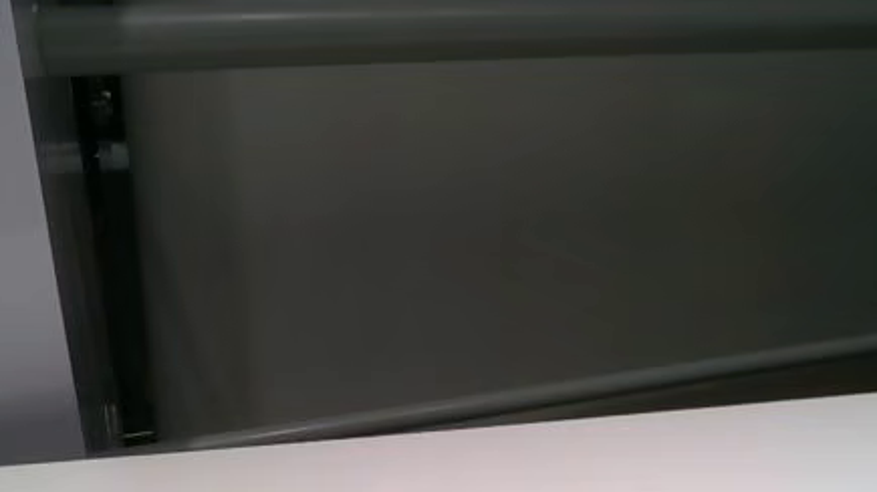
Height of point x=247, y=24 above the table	23.0 centimeters
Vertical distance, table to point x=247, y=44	21.6 centimeters
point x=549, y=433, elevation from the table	0.0 centimeters
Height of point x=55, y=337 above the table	5.5 centimeters
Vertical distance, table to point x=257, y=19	23.4 centimeters
